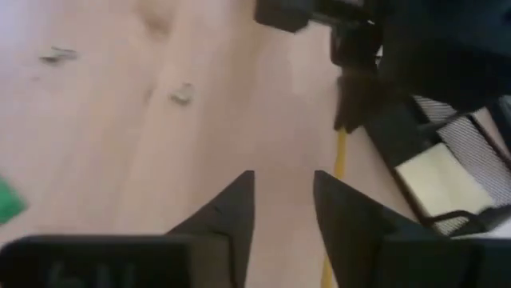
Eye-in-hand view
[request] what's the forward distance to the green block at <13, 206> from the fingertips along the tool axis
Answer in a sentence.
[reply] Depth-wise, along the approach, the green block at <13, 206> lies in front of the fingers by 0.045 metres.
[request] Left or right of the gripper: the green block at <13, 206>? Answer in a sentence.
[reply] Relative to my fingers, the green block at <13, 206> is on my left.
